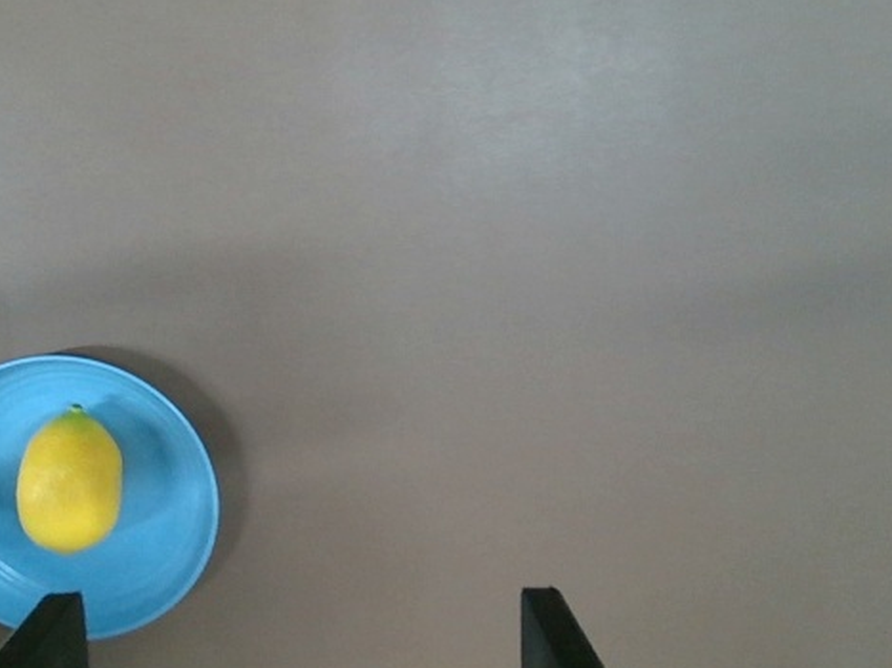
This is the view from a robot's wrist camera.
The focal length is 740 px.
From the plate near x=144, y=567 to the lemon near x=67, y=491 it is 10cm.
The span of the lemon along its longest direction is 9cm.
Measured across, the lemon comes to 6cm.
